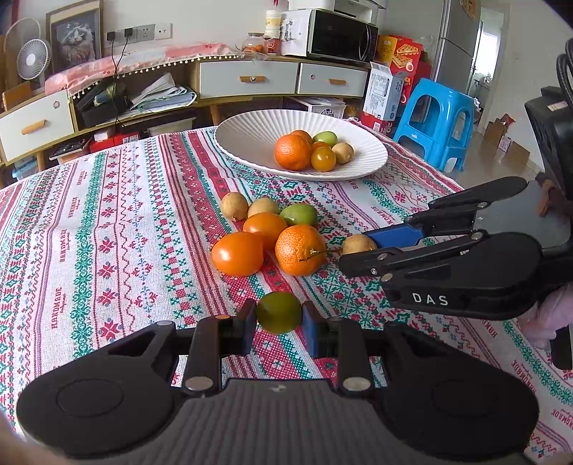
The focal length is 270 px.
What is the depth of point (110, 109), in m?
0.79
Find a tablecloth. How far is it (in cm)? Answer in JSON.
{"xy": [107, 214], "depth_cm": 23.0}
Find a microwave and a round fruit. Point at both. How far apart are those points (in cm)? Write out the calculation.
Microwave: pixel (340, 36), depth ≈ 100.0 cm
Round fruit: pixel (278, 312), depth ≈ 14.4 cm
Gap in the image plane ≈ 111.9 cm
Depth gap = 100.0 - 14.4 = 85.6 cm
Total distance = √(gap in the image plane² + depth gap²) = √(111.9² + 85.6²) = 140.9 cm
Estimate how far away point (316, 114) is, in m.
0.38
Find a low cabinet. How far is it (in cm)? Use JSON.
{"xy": [250, 77], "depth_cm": 101.1}
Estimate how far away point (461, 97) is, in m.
0.97
